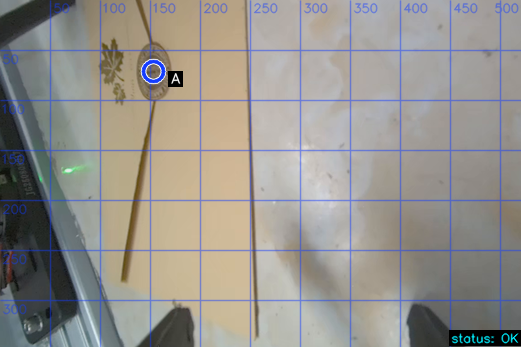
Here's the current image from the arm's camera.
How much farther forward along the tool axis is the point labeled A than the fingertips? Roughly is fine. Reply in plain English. 8 cm forward.
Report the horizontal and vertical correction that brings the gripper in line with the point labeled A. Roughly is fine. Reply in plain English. Move 7 cm left and 5 cm up.
